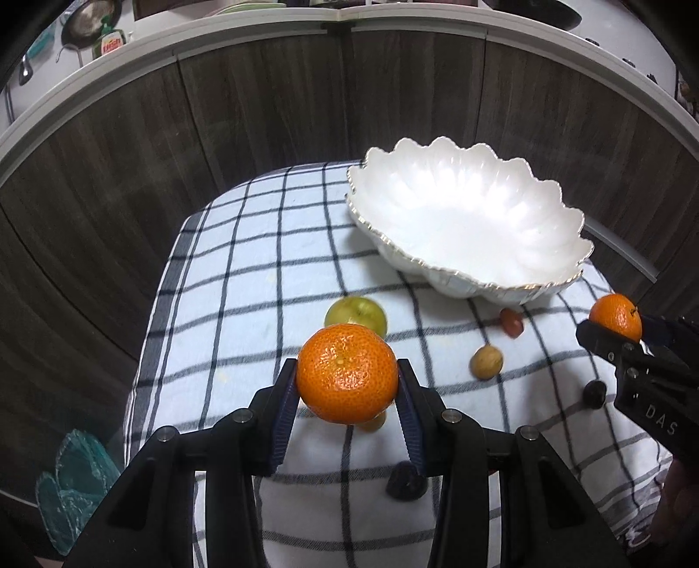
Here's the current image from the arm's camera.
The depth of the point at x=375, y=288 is 10 in.
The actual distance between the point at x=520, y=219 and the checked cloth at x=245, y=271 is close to 14 in.
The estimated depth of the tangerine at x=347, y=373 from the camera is 4 in.
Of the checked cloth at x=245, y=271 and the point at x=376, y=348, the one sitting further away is the checked cloth at x=245, y=271.
